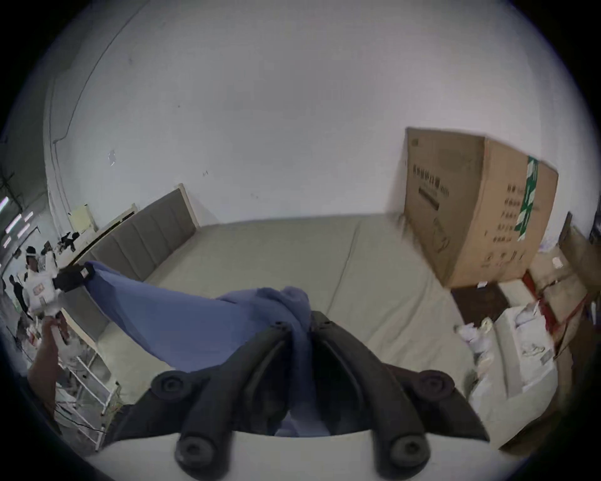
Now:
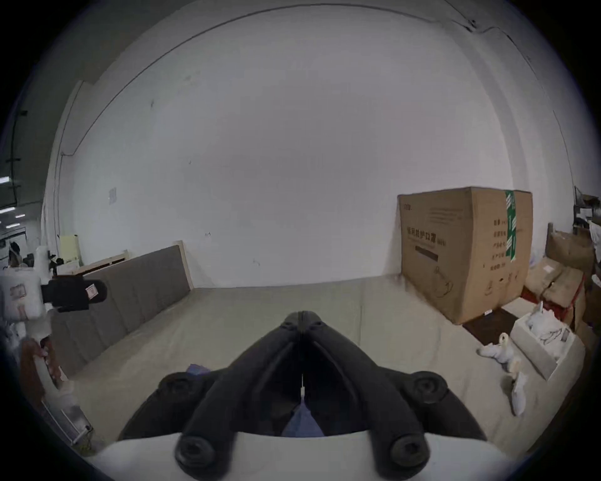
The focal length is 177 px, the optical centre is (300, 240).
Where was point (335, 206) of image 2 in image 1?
[333, 136]
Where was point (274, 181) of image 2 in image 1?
[265, 113]
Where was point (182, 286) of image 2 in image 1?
[188, 226]
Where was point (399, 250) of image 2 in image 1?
[404, 188]
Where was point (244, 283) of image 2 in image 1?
[245, 217]
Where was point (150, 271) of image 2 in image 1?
[154, 221]
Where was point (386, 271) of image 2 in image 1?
[389, 209]
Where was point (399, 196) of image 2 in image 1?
[407, 129]
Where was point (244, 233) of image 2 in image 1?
[240, 169]
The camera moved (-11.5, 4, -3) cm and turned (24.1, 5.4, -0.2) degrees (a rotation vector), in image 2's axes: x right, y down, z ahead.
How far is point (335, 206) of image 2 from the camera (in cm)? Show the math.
In image 1: (333, 136)
Lens distortion: too large to triangulate
Depth ≈ 100.6 cm
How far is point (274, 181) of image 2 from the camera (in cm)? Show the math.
In image 1: (265, 113)
Lens distortion: too large to triangulate
Depth ≈ 101.8 cm
